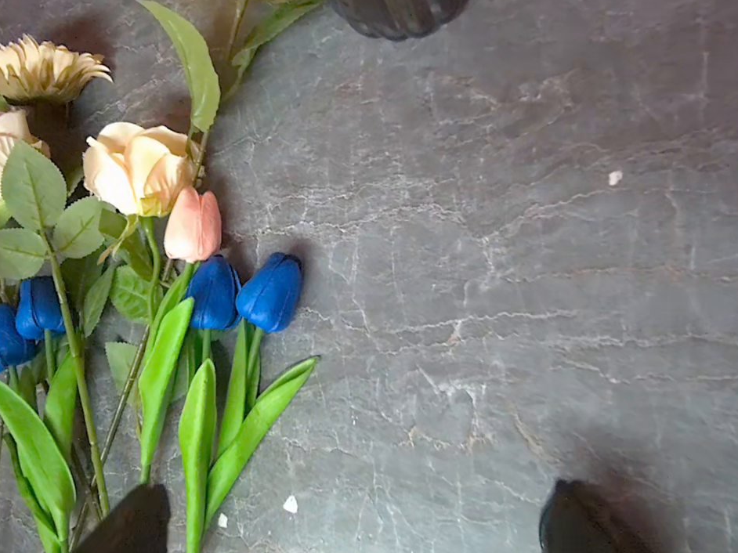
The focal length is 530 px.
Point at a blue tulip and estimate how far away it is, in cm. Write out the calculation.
Location: (269, 297)
Opposite edges: (256, 325), (290, 256)
Size in the image = sqrt((290 - 256)**2 + (325 - 256)**2) = 77 px
Real size ~ 4.2 cm
Distance = focal length * real size / size in the image = 530 * 4.2 / 77 = 28.9 cm
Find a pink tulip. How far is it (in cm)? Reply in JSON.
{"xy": [190, 241], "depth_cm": 33.3}
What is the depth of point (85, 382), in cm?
38.4
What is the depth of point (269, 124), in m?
0.36
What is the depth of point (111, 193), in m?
0.34
